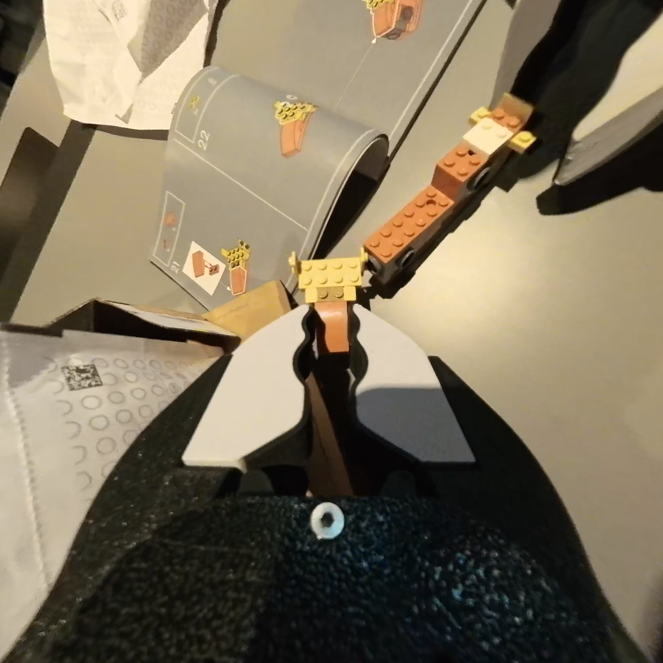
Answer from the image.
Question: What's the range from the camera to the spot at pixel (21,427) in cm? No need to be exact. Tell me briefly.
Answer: 9 centimetres, roughly.

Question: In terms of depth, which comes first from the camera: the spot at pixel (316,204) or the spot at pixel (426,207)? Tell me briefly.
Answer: The spot at pixel (426,207) is closest.

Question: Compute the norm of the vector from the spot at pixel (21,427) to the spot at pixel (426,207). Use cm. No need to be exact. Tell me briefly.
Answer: About 18 centimetres apart.

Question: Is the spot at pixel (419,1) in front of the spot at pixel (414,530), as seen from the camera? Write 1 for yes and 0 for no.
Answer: 0

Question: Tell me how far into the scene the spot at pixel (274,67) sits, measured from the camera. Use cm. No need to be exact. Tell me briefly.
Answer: Maybe 21 centimetres.

